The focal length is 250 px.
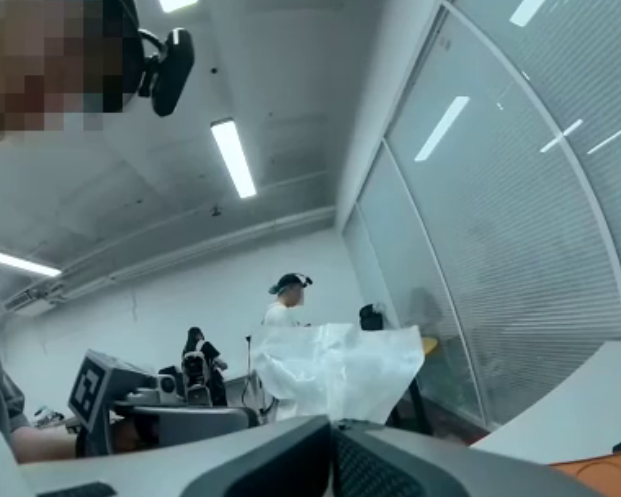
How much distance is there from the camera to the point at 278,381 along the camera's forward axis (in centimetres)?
11.7

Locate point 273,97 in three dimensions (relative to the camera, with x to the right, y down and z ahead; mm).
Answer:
(-428, -1723, 2661)

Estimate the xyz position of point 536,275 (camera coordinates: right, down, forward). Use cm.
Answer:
(98.5, 8.1, 82.9)

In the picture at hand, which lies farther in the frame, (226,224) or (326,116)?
(226,224)

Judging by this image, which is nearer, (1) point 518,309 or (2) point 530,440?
(2) point 530,440

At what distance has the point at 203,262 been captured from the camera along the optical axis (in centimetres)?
394.6

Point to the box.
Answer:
(615, 481)

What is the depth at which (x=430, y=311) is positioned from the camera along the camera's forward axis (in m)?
1.800

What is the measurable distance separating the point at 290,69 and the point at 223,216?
7.746 ft

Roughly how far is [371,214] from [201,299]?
113.99 inches

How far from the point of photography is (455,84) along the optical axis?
3.388ft

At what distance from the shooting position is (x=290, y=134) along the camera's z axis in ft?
10.592

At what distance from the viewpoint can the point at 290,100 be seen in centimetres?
275.4

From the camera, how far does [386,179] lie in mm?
2036

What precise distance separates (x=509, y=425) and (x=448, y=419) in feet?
5.444

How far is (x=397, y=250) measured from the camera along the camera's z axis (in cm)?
213.9

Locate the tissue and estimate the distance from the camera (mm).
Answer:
(329, 365), 116 mm

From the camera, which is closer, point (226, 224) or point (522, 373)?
point (522, 373)

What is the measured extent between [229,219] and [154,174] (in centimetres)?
131.9
